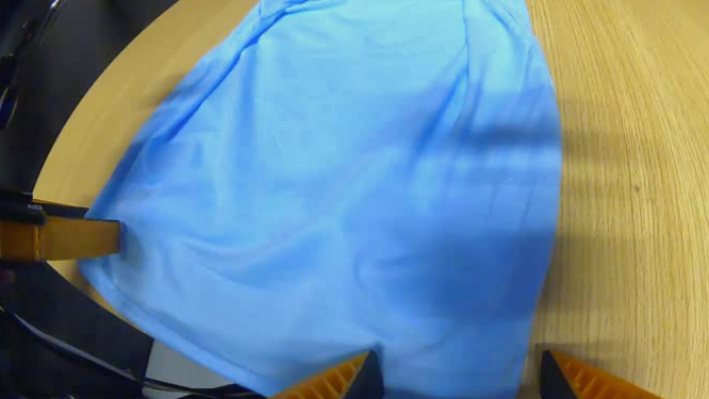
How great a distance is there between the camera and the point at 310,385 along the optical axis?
0.109 metres

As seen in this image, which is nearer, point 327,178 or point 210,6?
point 327,178

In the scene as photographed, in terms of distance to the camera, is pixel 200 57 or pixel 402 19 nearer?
pixel 402 19

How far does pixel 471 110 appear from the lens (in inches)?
6.73

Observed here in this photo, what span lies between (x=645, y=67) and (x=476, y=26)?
0.130 meters

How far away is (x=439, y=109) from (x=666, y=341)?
179mm

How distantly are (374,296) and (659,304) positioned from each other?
13.0 cm

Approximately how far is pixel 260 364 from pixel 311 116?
15.8 cm

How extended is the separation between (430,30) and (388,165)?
0.139 meters

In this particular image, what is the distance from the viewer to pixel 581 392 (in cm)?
7.8

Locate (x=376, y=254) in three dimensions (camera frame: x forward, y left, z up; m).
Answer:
(0.149, -0.009, -0.028)

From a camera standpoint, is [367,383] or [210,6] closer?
[367,383]

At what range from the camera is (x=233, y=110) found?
0.232 m

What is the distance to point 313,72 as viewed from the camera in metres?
0.228

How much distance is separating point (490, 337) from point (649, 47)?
270 millimetres

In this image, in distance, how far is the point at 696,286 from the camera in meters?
0.092

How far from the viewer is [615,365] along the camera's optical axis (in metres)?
0.094

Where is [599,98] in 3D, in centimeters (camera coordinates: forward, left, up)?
(15.6, -14.0, 7.3)

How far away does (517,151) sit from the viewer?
15.0 cm

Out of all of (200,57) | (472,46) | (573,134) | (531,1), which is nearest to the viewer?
(573,134)

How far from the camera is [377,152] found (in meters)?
0.175

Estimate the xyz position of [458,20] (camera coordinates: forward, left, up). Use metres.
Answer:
(0.221, -0.069, 0.158)

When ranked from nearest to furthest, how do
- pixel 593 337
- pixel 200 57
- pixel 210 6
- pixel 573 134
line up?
pixel 593 337, pixel 573 134, pixel 200 57, pixel 210 6
